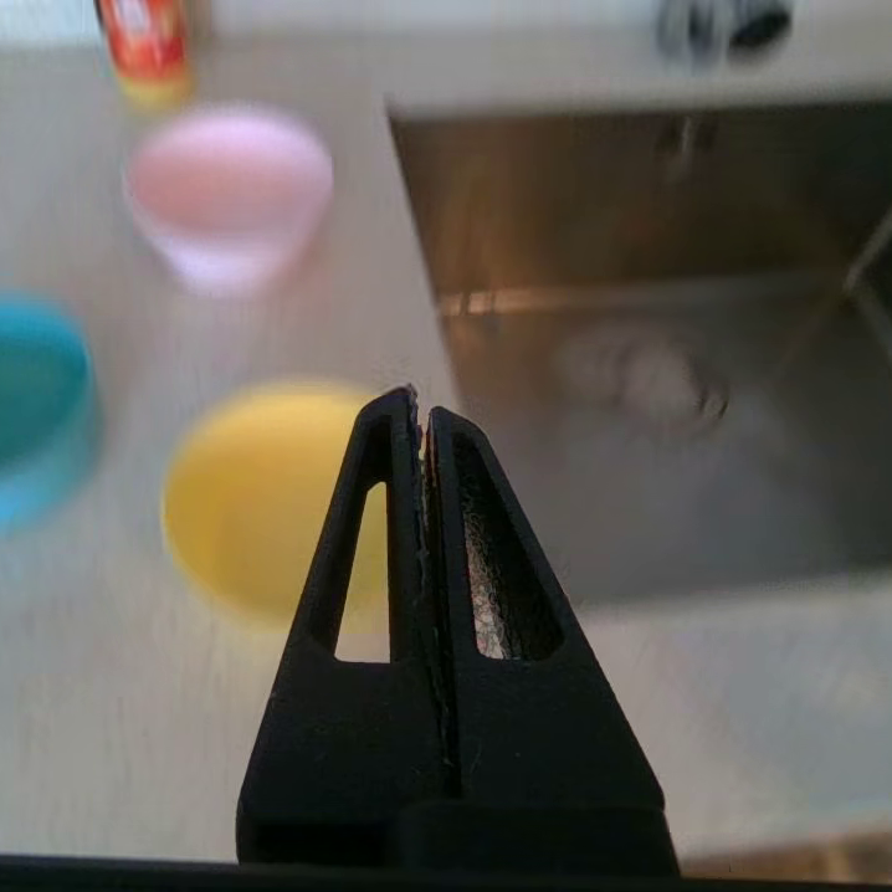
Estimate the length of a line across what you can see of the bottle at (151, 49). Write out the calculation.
Actual span ≈ 5.1 cm
Opposite edges: (111, 54), (185, 46)
Span in the image = √((185 − 111)² + (54 − 46)²) = 74 px
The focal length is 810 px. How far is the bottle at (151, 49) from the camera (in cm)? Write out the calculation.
Distance = focal length × actual span ÷ span in the image = 810 × 5.1 ÷ 74 = 55.8 cm
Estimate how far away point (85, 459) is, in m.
0.388
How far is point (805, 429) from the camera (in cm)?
69.0
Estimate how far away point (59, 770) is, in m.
0.328
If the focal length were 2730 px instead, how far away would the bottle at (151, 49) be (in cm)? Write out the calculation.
Distance = focal length × actual span ÷ span in the image = 2730 × 5.1 ÷ 74 = 188.1 cm
